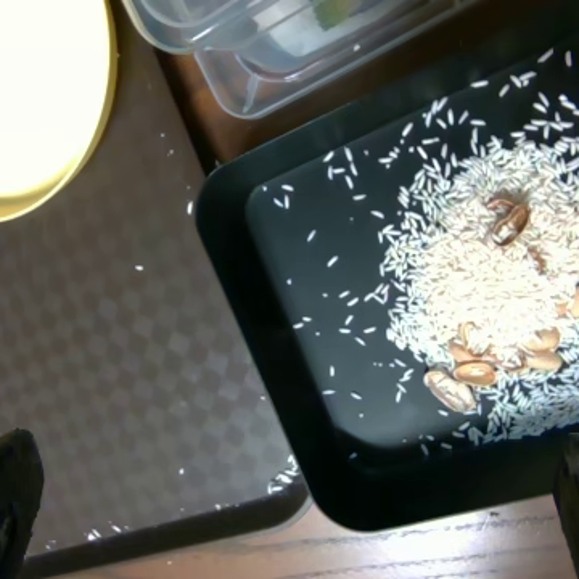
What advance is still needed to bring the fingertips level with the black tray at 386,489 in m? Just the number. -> 0.13
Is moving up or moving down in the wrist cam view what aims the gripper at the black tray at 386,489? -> down
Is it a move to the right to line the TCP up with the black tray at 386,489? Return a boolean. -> true
